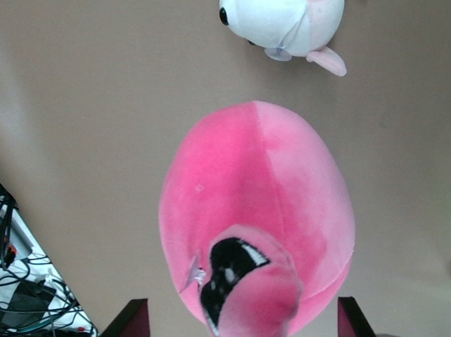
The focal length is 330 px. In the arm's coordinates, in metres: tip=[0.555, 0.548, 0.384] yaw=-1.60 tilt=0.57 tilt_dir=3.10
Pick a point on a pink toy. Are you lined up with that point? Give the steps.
Pink toy: pixel (256, 216)
Spot straight below the gripper: (243, 303)
Gap right in the image ~ 0.007 m
Gap up in the image ~ 0.016 m
Image right, in the arm's axes = (cos(yaw), sin(yaw)) = (cos(-1.60), sin(-1.60)) = (-0.029, -1.000)
Image up, in the arm's axes = (-sin(yaw), cos(yaw)) = (1.000, -0.029)
Move = gap right * image right + gap up * image up = 0.007 * (-0.029, -1.000) + 0.016 * (1.000, -0.029) = (0.016, -0.007) m
New position = tip + move = (0.555, 0.548) + (0.016, -0.007) = (0.571, 0.541) m
Distance to move = sqrt(0.016**2 + (-0.007)**2) = 0.017 m
Lined up (within 0.02 m)? 0.017 < 0.02, so yes
